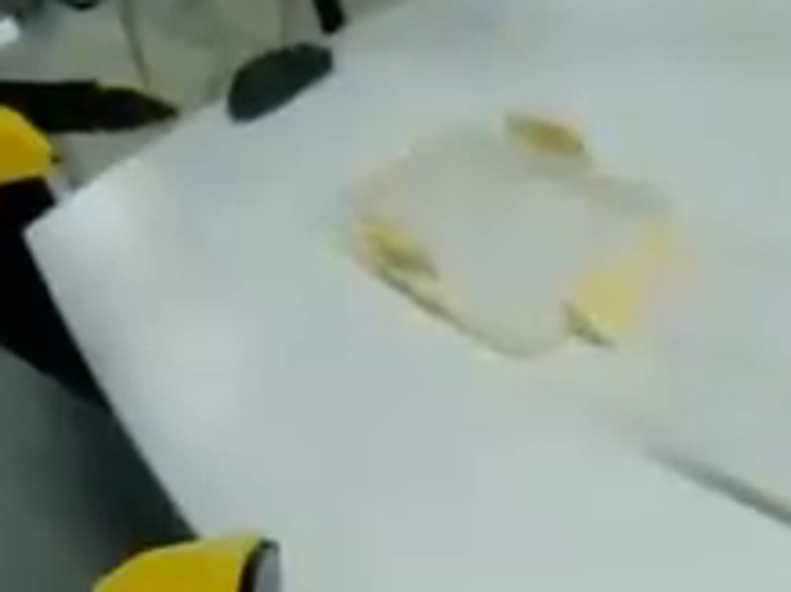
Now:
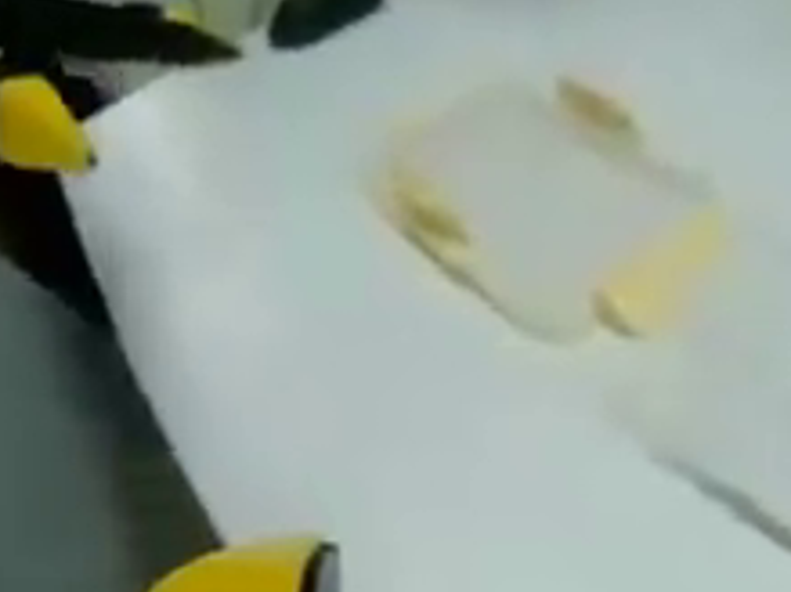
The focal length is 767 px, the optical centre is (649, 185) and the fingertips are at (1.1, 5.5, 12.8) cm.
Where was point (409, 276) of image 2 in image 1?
[385, 312]
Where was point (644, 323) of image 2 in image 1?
[617, 331]
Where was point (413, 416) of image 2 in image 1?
[399, 440]
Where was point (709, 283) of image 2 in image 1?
[674, 287]
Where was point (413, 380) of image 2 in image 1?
[396, 407]
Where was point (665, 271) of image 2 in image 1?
[630, 280]
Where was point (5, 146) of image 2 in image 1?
out of view
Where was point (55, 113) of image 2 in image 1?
[20, 131]
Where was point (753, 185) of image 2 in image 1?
[707, 193]
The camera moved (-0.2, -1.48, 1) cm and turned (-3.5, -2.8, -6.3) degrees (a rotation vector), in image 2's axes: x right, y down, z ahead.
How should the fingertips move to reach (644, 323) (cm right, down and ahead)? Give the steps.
Same point in image 1: (617, 331)
Lens distortion: small
With the camera's turn undone = (617, 331) rotated by (3.5, 2.8, 6.3) degrees = (641, 281)
Disparity in y = 281 - 323 = -42 px
Pixels from centre = 281 - 185 = 96 px
Depth = (focal length · move down - pixels from centre · move ahead) / disparity = (767 · (-1.48) - 96 · 1) / (-42) = (-1135.16 - 96) / (-42) = -1231.16 / (-42) = 29.3 cm
Right of the camera = (x - centre x) · depth / focal length = (644 - 649) · 29.3 / 767 = -0.2 cm
Down from the camera = (y - centre y) · depth / focal length = (323 - 185) · 29.3 / 767 = 5.3 cm
Offset = (right, down, depth) - fingertips = (-0.2, 5.3, 29.3) - (1.1, 5.5, 12.8) = (-1.3, -0.2, 16.5) cm
Between the fingers? no
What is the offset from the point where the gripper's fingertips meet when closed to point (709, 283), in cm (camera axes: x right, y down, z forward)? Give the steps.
Same point in image 1: (674, 287)
Lens distortion: small
With the camera's turn undone = (674, 287) rotated by (3.5, 2.8, 6.3) degrees = (703, 244)
Disparity in y = 244 - 283 = -39 px
Pixels from centre = 244 - 185 = 59 px
Depth = (focal length · move down - pixels from centre · move ahead) / disparity = (767 · (-1.48) - 59 · 1) / (-39) = (-1135.16 - 59) / (-39) = -1194.16 / (-39) = 30.6 cm
Right of the camera = (x - centre x) · depth / focal length = (709 - 649) · 30.6 / 767 = 2.4 cm
Down from the camera = (y - centre y) · depth / focal length = (283 - 185) · 30.6 / 767 = 3.9 cm
Offset = (right, down, depth) - fingertips = (2.4, 3.9, 30.6) - (1.1, 5.5, 12.8) = (1.3, -1.6, 17.8) cm
Between the fingers? no
